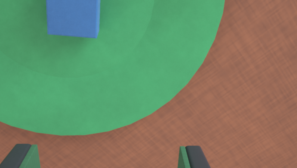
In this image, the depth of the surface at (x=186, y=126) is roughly 27.5cm.
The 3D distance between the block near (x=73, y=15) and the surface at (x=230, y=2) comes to 12.4cm.
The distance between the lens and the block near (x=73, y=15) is 19.2cm.
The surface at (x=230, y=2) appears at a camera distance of 22.5cm.
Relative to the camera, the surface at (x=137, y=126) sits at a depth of 27.1cm.
